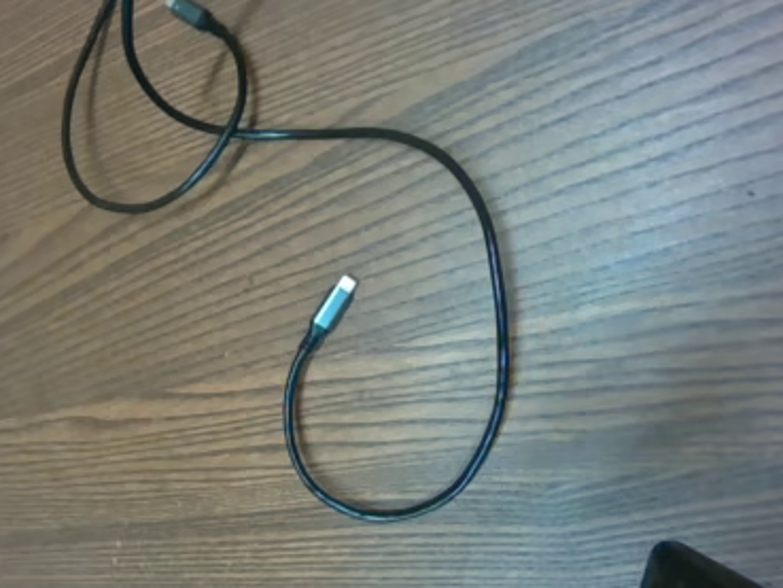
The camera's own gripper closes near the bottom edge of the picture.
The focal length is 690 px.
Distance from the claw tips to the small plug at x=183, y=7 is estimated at 34.8 centimetres.
